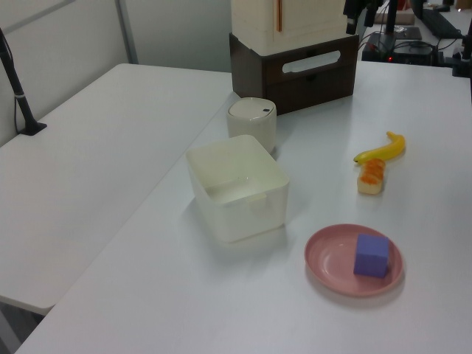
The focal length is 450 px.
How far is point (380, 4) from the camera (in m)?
1.095
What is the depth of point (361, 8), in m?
1.019
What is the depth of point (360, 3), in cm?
103.1
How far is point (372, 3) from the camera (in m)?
1.070
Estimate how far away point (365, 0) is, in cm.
101.7
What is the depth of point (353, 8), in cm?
99.9
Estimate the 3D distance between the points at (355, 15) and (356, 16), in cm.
1.3
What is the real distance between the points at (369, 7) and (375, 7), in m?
0.018
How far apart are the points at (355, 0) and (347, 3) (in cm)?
1.8
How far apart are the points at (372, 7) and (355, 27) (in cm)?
9.8
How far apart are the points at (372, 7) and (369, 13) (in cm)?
1.6
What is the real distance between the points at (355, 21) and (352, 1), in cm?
5.0
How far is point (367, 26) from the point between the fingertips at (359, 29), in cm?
4.3
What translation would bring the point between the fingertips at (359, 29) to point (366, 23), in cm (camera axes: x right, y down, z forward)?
2.4, -2.5, 2.7
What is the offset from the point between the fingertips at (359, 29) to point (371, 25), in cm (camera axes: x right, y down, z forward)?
3.5, -1.8, 2.1
